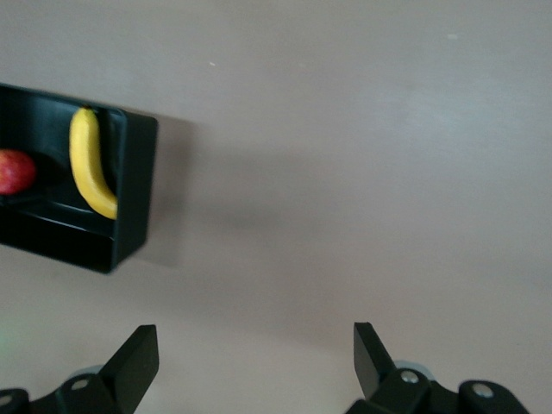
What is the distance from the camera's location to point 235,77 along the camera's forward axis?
49.3cm

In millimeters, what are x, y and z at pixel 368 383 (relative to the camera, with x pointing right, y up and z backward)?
(34, -65, -123)

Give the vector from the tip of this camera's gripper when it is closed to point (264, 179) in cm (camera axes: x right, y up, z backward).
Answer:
(-1.1, 10.4, -35.5)

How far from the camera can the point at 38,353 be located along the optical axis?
2.268 feet

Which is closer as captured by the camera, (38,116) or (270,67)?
(270,67)

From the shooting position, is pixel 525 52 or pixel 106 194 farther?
pixel 106 194

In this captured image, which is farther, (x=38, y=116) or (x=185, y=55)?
(x=38, y=116)

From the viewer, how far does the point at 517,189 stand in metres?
0.453

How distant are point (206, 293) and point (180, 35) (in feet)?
1.369

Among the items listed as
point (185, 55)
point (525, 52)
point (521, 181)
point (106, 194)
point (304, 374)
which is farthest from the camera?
point (304, 374)

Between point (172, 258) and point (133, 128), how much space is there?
0.234 m

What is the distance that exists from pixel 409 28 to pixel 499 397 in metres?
0.466

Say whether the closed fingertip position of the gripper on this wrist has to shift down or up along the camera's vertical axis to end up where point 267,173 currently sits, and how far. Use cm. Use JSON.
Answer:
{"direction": "up", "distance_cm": 11.3}

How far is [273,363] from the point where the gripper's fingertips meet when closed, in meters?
0.474

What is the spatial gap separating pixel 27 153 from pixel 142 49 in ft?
0.937

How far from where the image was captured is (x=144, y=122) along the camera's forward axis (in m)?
0.484

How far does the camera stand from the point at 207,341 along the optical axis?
23.76 inches

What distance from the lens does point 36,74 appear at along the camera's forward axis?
1.821ft

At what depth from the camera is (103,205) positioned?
53.8cm

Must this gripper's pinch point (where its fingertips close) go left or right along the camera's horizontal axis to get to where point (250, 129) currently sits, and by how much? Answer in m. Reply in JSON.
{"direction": "left", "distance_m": 0.031}

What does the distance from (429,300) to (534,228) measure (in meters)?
0.176

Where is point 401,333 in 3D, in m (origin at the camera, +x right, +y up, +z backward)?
(0.197, -0.199, -0.529)

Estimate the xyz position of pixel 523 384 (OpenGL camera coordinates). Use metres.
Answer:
(0.376, -0.270, -0.508)

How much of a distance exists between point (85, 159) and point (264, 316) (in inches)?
15.28

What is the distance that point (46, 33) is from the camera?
0.536m

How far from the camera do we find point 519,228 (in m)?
0.463

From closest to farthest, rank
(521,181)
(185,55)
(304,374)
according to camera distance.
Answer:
(521,181)
(185,55)
(304,374)
